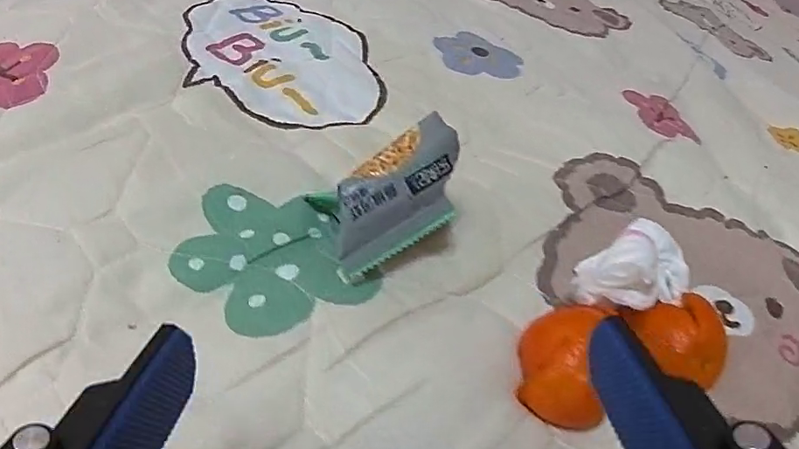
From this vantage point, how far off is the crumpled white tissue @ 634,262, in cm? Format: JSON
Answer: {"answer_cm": 23.1}
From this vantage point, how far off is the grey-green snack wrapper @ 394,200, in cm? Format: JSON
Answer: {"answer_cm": 23.4}
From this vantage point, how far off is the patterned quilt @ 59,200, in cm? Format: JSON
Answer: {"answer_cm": 22.4}
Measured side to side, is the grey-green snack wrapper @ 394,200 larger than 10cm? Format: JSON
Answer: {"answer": false}
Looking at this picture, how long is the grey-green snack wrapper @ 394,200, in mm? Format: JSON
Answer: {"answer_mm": 72}
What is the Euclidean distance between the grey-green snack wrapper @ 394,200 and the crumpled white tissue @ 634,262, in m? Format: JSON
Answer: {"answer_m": 0.116}
